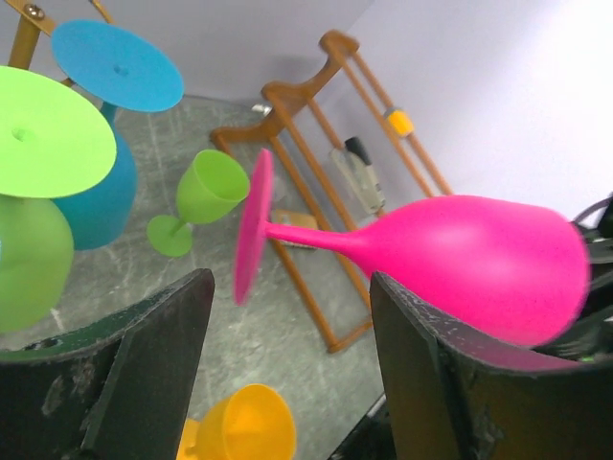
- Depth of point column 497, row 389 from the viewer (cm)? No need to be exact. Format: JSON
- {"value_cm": 5}
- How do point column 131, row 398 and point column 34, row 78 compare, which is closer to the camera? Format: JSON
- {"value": "point column 131, row 398"}
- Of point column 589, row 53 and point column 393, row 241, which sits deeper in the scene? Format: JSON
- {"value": "point column 589, row 53"}
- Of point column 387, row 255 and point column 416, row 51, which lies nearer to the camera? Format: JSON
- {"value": "point column 387, row 255"}
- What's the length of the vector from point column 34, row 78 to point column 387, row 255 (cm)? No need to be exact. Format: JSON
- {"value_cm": 19}
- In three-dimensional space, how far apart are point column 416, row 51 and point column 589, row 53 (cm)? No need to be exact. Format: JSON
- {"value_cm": 30}
